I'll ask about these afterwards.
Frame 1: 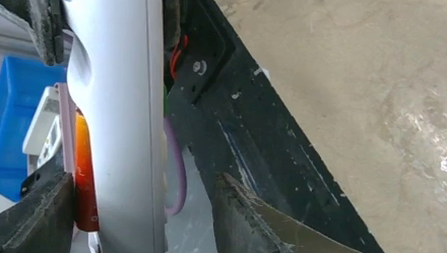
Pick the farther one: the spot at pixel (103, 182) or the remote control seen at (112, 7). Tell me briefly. It would be the spot at pixel (103, 182).
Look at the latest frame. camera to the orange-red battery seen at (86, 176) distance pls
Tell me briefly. It's about 12.7cm away.
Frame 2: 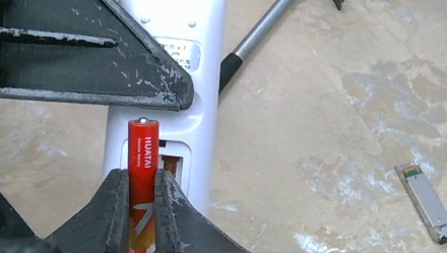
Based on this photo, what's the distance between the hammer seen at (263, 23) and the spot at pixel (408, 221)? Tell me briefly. About 18.9cm apart.
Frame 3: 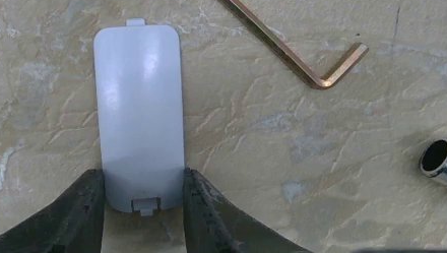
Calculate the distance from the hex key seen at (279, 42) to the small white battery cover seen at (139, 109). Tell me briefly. The distance is about 5.0cm.
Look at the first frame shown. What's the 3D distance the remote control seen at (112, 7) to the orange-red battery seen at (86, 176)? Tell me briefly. My estimate is 5.7cm.
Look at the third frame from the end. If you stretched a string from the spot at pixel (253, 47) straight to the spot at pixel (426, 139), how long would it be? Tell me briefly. ~15.6cm
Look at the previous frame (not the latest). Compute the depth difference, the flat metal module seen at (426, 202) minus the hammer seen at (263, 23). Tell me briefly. Something like -5.1cm.
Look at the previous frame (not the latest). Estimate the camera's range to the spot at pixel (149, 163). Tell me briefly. It's about 13.9cm away.
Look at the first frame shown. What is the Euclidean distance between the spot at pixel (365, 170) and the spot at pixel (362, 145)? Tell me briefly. Best guess: 1.4cm.
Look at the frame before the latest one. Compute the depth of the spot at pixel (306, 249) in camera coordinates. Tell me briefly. It's roughly 33.6cm from the lens.
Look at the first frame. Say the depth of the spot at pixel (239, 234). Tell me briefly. The depth is 10.4cm.
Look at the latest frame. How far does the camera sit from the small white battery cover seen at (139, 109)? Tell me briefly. The depth is 14.1cm.
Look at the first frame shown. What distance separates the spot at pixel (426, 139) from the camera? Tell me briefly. The depth is 23.4cm.
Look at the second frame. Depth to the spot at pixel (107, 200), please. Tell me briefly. The spot at pixel (107, 200) sits about 10.8cm away.
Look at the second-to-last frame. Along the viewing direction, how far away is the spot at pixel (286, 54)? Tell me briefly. 39.1cm from the camera.
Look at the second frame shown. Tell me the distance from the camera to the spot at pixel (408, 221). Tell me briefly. Somewhere near 34.1cm.
